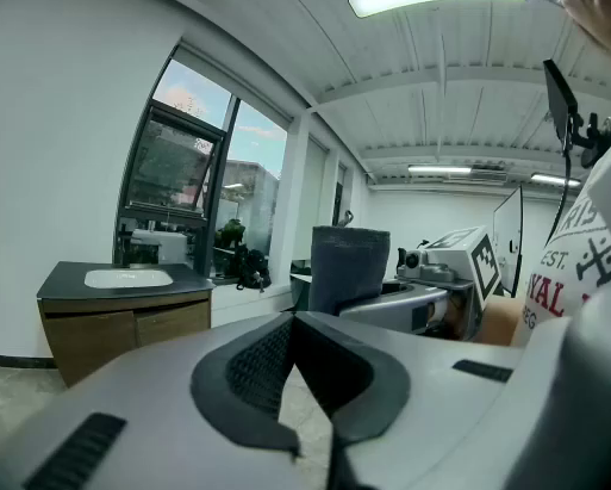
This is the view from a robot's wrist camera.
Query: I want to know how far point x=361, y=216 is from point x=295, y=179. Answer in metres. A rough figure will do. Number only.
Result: 2.5
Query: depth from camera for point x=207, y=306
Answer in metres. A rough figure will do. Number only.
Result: 0.9
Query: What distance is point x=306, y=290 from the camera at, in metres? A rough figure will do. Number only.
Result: 1.8
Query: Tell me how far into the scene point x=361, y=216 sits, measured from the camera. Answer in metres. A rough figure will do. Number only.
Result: 4.2
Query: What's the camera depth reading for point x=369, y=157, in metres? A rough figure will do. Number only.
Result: 3.3
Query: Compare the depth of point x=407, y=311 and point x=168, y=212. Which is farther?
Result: point x=168, y=212
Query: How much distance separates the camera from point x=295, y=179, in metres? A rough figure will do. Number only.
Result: 2.1
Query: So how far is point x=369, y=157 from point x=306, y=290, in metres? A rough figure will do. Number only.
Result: 3.0
